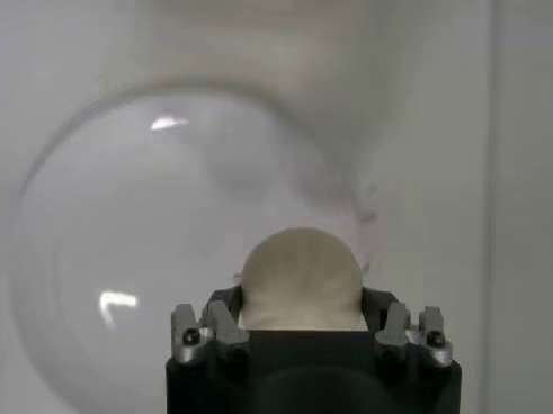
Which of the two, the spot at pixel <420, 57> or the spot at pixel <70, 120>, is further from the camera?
the spot at pixel <420, 57>
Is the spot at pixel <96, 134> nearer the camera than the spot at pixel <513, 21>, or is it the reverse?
the spot at pixel <96, 134>
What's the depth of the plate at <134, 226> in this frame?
349 mm
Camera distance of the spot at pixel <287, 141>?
378 mm
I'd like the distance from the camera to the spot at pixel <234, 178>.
365 mm
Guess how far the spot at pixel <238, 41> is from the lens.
374 mm
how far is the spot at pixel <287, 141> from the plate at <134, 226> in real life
171 mm
